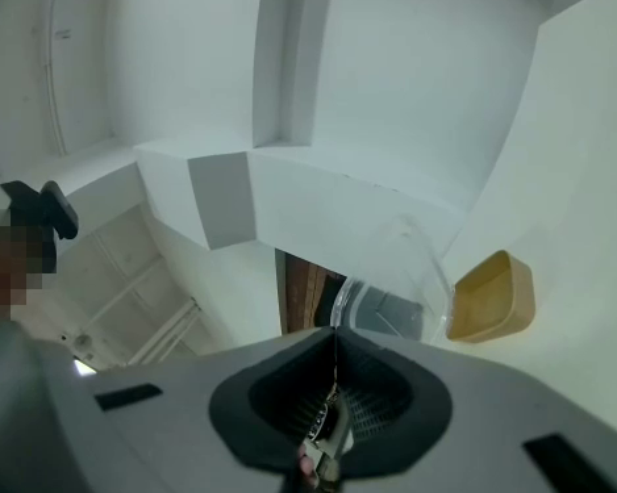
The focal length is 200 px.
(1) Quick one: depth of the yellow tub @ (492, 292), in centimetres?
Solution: 23.9 cm
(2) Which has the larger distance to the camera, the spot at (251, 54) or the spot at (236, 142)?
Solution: the spot at (236, 142)
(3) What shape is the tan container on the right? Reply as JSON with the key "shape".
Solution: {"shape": "rectangular with rounded corners"}
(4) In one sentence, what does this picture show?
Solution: It shows a tilted, close-up view from a gripper in a white room, with a clear container and a tan one near a pale surface.
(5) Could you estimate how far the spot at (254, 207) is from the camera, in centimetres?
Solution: 77.1 cm
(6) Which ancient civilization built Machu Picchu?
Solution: The Inca
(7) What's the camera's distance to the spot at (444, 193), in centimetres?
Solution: 47.8 cm
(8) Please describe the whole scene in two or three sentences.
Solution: The view is tilted and looks past a grey gripper body with a dark, angular opening at the bottom center. A clear transparent container and a tan, open container sit against a pale surface on the right. White walls and ceiling structures fill most of the background, and part of a person or their equipment, partly pixelated, shows at the left edge.
